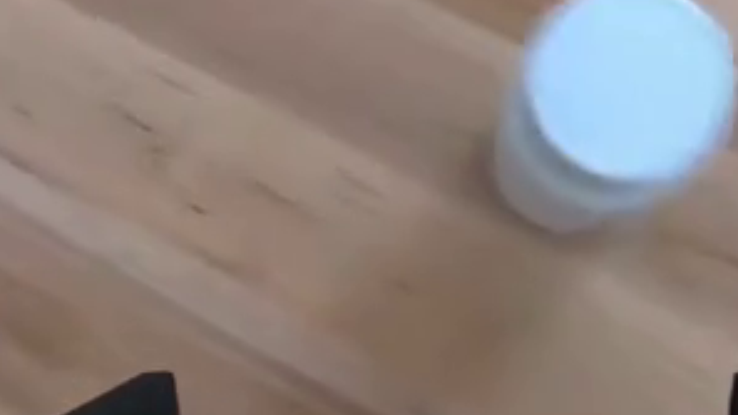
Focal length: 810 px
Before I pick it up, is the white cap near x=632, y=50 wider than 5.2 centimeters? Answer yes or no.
No.

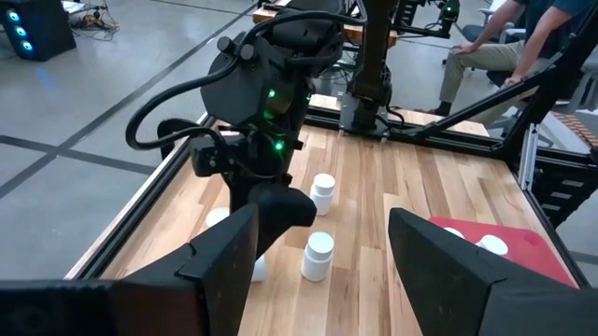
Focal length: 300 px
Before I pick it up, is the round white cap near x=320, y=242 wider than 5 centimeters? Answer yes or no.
No.

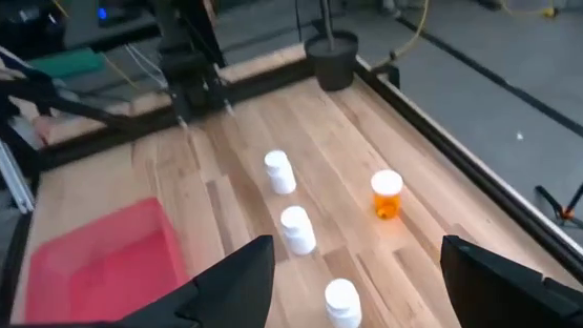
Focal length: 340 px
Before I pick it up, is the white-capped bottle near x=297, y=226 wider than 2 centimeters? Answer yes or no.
Yes.

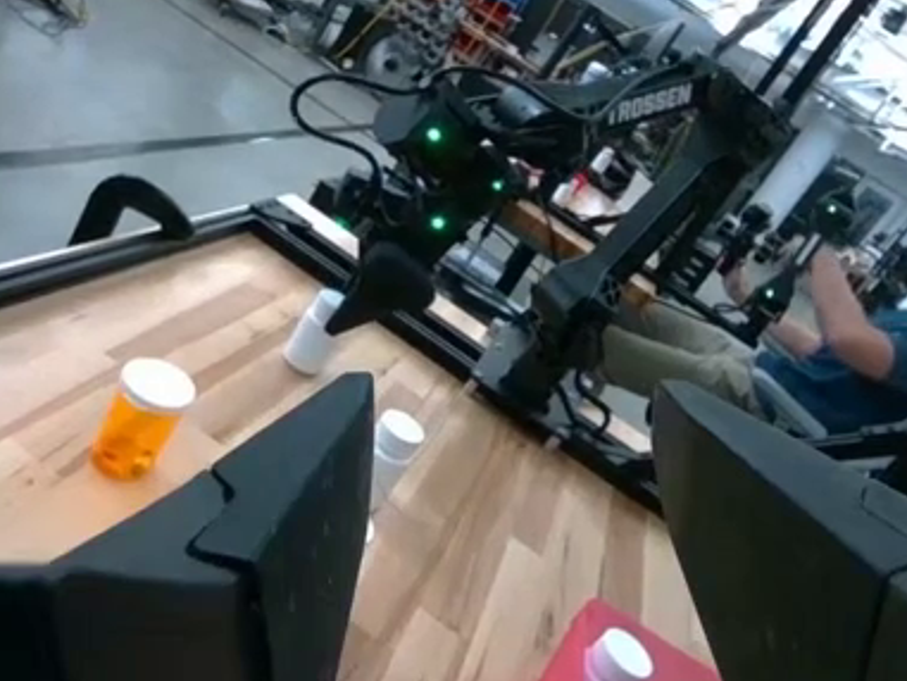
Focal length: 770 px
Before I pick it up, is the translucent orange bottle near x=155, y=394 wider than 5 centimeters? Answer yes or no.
No.

